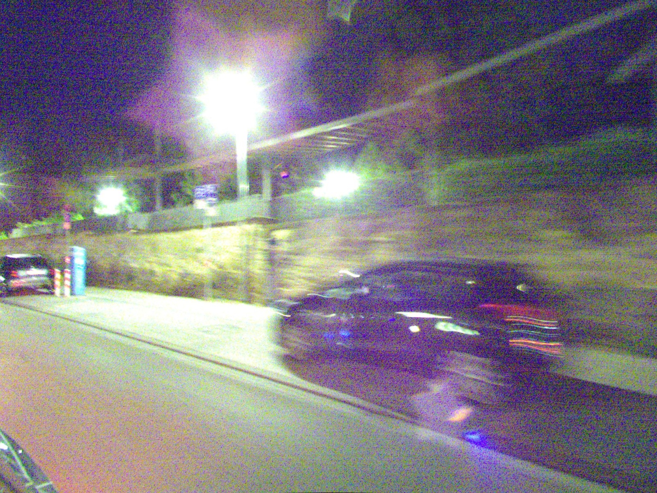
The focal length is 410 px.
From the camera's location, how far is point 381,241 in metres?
9.61

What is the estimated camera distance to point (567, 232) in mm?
7076

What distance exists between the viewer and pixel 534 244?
7393 millimetres

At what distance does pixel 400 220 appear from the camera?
30.7 feet

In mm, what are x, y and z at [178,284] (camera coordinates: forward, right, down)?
(14996, -5432, 1357)

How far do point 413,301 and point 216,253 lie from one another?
10264 mm

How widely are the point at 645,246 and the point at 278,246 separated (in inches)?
316

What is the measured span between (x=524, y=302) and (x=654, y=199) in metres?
4.15

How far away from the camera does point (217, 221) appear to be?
1553 centimetres

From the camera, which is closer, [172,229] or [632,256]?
[632,256]

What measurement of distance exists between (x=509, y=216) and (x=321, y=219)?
6246 mm

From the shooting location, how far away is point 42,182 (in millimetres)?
38842

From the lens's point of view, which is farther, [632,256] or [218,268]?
[218,268]

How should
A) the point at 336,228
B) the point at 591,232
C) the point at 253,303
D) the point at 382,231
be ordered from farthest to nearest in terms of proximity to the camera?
the point at 253,303
the point at 336,228
the point at 382,231
the point at 591,232

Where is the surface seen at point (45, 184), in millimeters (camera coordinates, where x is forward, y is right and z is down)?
(39031, -26642, -5700)

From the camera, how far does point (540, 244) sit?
732 centimetres

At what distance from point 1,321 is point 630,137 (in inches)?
563

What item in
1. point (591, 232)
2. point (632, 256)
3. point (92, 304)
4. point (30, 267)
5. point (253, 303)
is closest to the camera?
point (632, 256)

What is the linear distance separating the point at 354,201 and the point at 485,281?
7.36m

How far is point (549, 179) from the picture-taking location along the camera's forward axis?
866cm

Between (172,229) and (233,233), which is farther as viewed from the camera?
(172,229)

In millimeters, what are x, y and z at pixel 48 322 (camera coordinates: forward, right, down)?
(9997, -6736, 1770)

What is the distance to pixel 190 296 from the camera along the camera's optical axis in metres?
14.5
